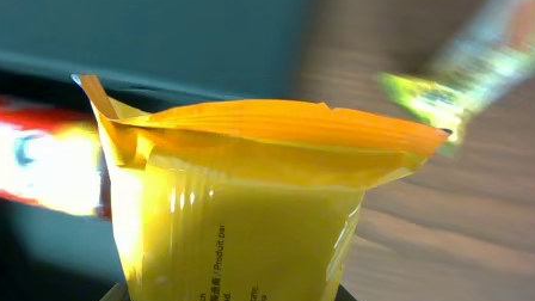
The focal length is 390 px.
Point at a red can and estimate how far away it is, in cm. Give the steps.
Pixel: (18, 146)
Endpoints: (18, 201), (40, 105)
Apparent size = sqrt((40 - 18)^2 + (201 - 105)^2) = 98 px
True size ≈ 6.1 cm
Distance = focal length * true size / apparent size = 390 * 6.1 / 98 = 24.3 cm
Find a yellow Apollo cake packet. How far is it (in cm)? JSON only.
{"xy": [244, 176], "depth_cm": 6.9}
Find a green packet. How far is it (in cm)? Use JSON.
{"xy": [530, 29], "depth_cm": 23.9}
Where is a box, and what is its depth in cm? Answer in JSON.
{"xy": [180, 25], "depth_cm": 20.7}
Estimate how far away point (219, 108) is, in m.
0.074
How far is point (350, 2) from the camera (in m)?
0.256
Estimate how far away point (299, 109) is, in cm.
7.2
